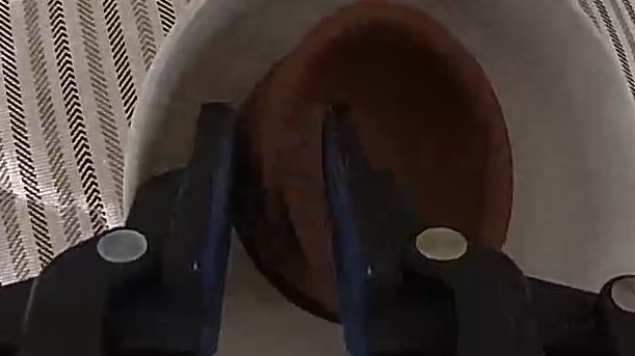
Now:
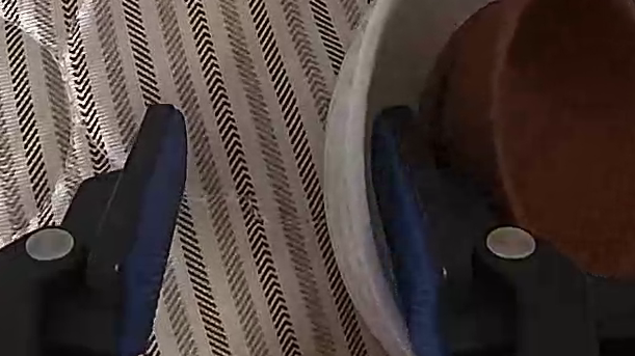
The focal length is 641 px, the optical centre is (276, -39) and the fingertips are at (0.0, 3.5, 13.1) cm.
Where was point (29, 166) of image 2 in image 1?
out of view
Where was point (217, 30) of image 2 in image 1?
[79, 58]
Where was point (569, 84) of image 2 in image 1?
[390, 123]
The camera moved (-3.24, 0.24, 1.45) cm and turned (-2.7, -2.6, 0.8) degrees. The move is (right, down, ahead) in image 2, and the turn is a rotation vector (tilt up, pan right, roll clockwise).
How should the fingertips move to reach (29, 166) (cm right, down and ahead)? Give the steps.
Match in image 1: out of view, so can't triangulate
Estimated depth ≈ 13.9 cm
Right of the camera ≈ -5.9 cm
Down from the camera ≈ 4.9 cm
Offset = (right, down, depth) - fingertips = (-5.9, 4.9, 13.9) - (0.0, 3.5, 13.1) = (-5.9, 1.4, 0.8) cm
If I closed now, would that point be between the fingertips? no
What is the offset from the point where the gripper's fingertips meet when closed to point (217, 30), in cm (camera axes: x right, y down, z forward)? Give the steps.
Match in image 1: (79, 58)
Lens distortion: too large to triangulate
Estimated depth ≈ 16.3 cm
Right of the camera = (x - centre x) * depth / focal length = (217 - 276) * 16.3 / 641 = -1.5 cm
Down from the camera = (y - centre y) * depth / focal length = (30 - (-39)) * 16.3 / 641 = 1.8 cm
Offset = (right, down, depth) - fingertips = (-1.5, 1.8, 16.3) - (0.0, 3.5, 13.1) = (-1.5, -1.7, 3.2) cm
If I closed now, would that point be between the fingertips? no
